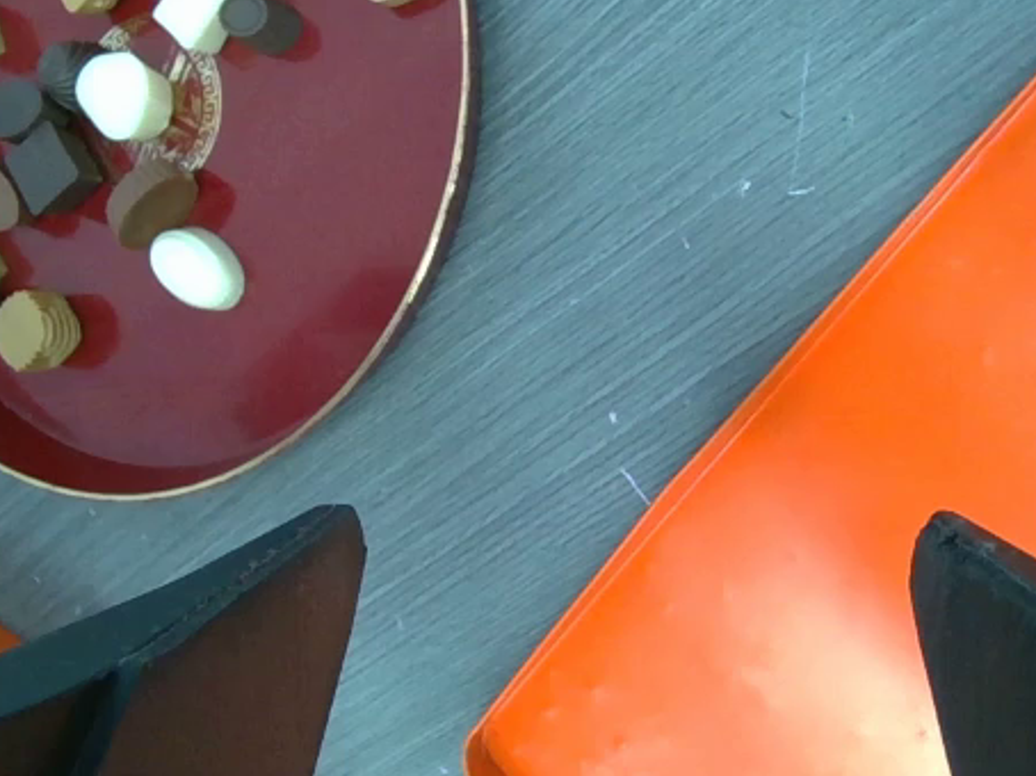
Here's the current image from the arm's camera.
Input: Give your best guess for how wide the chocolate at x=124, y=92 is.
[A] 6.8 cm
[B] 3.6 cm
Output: [B] 3.6 cm
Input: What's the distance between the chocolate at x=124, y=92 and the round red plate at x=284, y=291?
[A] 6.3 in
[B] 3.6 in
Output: [B] 3.6 in
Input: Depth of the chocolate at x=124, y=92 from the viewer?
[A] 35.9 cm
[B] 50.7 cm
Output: [A] 35.9 cm
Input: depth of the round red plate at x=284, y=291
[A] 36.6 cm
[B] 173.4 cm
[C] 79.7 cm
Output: [A] 36.6 cm
